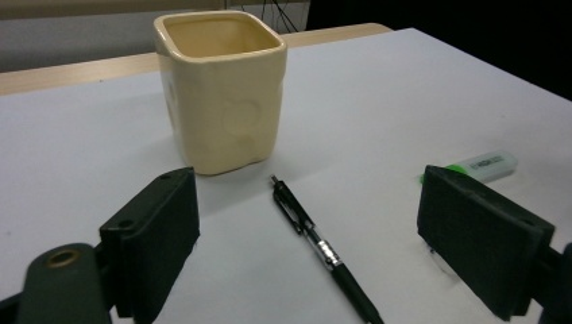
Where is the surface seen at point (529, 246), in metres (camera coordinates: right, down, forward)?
(0.052, 0.018, 0.063)

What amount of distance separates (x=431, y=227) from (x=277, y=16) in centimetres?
184.0

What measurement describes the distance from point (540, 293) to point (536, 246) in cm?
1.1

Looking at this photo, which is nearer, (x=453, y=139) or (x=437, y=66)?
(x=453, y=139)

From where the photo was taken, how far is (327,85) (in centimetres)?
41.5

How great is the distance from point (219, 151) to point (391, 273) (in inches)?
6.50

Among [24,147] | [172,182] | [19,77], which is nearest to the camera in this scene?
[172,182]

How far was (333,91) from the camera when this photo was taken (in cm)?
40.7

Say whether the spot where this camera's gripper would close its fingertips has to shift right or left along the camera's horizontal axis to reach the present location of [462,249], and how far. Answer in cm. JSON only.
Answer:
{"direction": "right", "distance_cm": 3.8}

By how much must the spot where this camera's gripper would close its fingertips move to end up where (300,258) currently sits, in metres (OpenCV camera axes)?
(0.001, 0.065, 0.106)

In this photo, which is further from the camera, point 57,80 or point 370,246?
point 57,80

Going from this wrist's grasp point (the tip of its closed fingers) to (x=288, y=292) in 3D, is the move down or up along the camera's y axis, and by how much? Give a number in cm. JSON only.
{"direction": "down", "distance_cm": 8.2}

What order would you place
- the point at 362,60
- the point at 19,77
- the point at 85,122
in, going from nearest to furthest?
1. the point at 85,122
2. the point at 19,77
3. the point at 362,60

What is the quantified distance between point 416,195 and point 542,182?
16.1 cm

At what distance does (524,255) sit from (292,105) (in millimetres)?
318

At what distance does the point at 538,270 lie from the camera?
0.064 metres

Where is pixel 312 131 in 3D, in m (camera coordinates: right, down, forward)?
(0.029, -0.035, 0.333)

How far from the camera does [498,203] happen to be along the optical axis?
72 mm

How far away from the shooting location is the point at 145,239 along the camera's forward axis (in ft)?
0.212

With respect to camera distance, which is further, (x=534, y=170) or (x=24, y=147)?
(x=534, y=170)

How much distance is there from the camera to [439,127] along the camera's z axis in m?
0.372

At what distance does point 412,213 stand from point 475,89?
1.042ft

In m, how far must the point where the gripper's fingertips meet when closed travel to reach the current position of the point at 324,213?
0.145

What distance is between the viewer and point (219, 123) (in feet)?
0.728

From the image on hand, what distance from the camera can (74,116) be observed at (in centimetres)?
30.2

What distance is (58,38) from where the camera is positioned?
5.947 feet

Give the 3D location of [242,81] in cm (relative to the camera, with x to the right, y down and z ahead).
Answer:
(-3.1, -5.7, 20.6)
